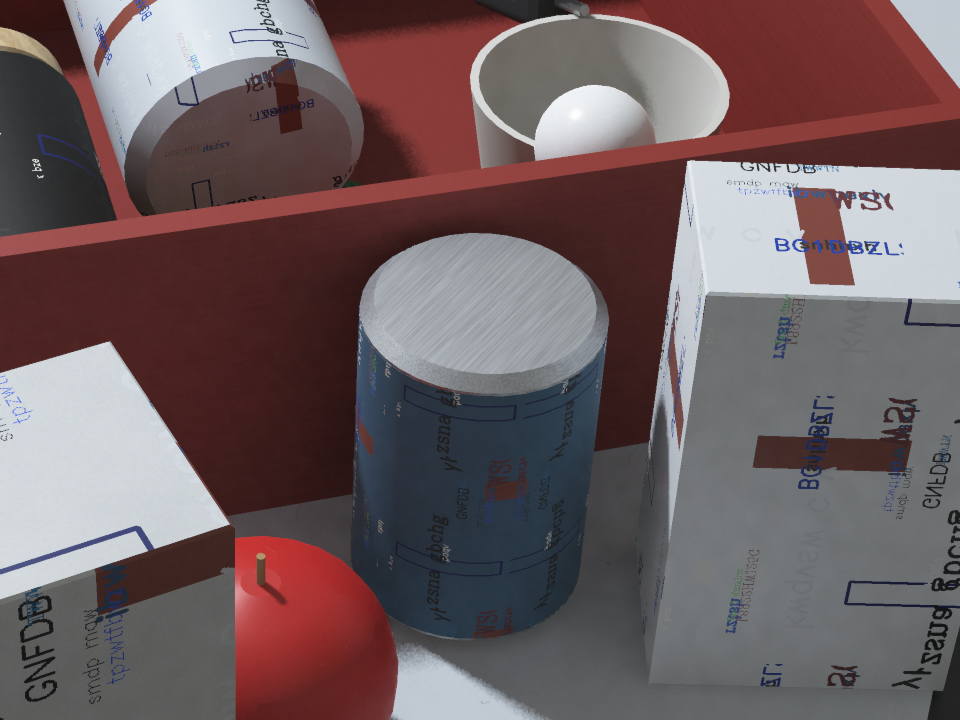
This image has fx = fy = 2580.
[request] depth from camera for pixel <956, 687>
Answer in a sentence.
[reply] Judging by eye, pixel <956, 687> is 80.8 centimeters from the camera.
[request] For this image, determine the depth of the can @ <475, 433>. Answer in a sentence.
[reply] Along the camera's viewing axis, the can @ <475, 433> is 74.7 centimeters out.
[request] Camera distance of the box @ <807, 432>? Answer in a sentence.
[reply] Relative to the camera, the box @ <807, 432> sits at a depth of 73.2 centimeters.
[request] Need to know the nearer one: pixel <955, 68> or pixel <633, 482>. Answer in a sentence.
[reply] Comparing how far pixel <955, 68> and pixel <633, 482> are from the camera, the nearer is pixel <633, 482>.
[request] Looking at this photo, what's the depth of pixel <202, 95>? Answer in a sentence.
[reply] In this image, the depth of pixel <202, 95> is roughly 84.4 centimeters.
[request] how far away is pixel <42, 340> from the camera in this shot
Answer in a sentence.
[reply] Judging by eye, pixel <42, 340> is 77.4 centimeters from the camera.
